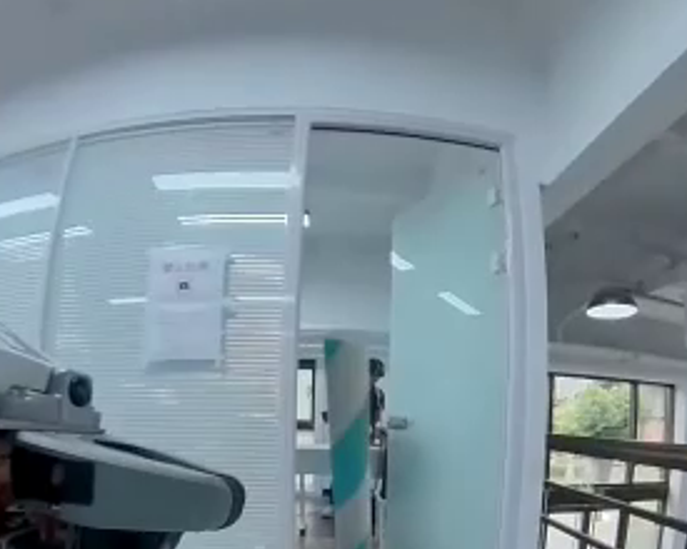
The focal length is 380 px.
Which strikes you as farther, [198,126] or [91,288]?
[198,126]

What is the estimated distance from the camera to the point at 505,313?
149.1cm

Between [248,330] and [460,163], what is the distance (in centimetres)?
123.8

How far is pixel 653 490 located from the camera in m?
4.095

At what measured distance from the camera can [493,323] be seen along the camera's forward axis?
1.544 meters

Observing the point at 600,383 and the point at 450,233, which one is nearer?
the point at 450,233

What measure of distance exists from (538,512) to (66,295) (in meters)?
2.197

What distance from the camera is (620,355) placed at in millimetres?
4049

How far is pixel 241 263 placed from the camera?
152.5 centimetres

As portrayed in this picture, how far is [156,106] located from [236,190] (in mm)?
654

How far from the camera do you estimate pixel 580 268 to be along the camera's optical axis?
12.357 feet

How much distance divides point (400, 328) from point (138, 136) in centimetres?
165.5

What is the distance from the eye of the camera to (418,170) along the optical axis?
1849 millimetres

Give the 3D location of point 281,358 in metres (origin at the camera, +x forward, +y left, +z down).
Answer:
(1.414, 0.240, 0.307)

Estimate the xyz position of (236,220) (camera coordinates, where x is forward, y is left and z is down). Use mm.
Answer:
(1580, 428, -227)

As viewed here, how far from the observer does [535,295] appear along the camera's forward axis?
59.09 inches

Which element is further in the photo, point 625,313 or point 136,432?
point 625,313
